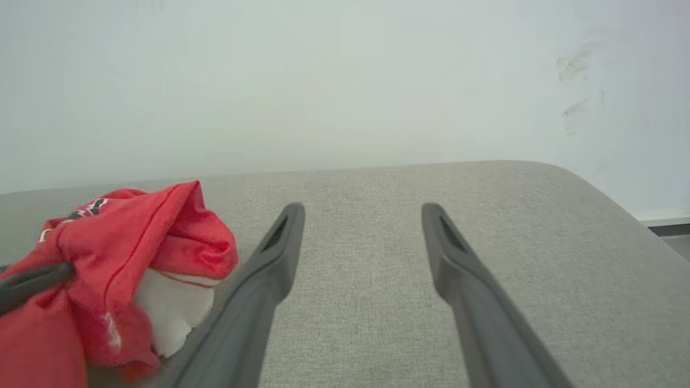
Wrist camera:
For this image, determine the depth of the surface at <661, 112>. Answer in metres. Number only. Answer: 0.559
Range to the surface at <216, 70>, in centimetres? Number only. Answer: 54.0
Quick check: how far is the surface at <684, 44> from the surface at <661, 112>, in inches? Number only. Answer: 5.3
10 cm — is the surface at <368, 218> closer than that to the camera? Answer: nope
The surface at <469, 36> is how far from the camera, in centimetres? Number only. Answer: 50.0
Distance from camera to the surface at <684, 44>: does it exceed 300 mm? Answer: yep
